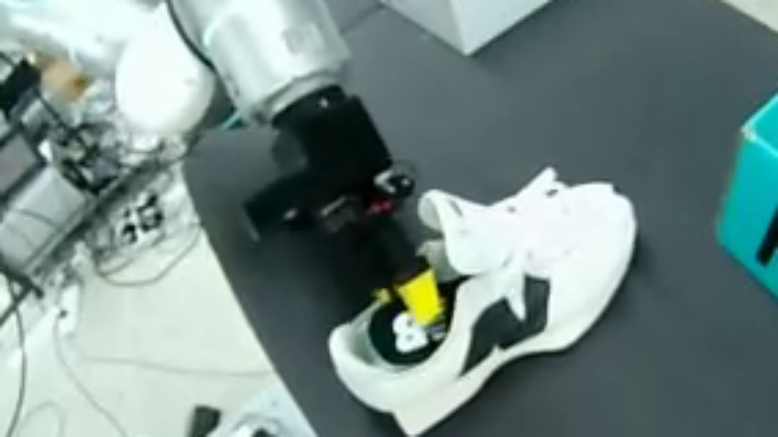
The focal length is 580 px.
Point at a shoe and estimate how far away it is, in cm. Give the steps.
Position in the image: (534, 262)
Opposite edges: (398, 425), (560, 185)
Size in the image = √((560 - 398)² + (425 - 185)²) = 290 px
True size ≈ 24.4 cm
Distance = focal length · true size / size in the image = 580 · 24.4 / 290 = 48.8 cm
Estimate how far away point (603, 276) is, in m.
0.491
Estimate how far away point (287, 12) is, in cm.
37.5
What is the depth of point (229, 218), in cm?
67.2
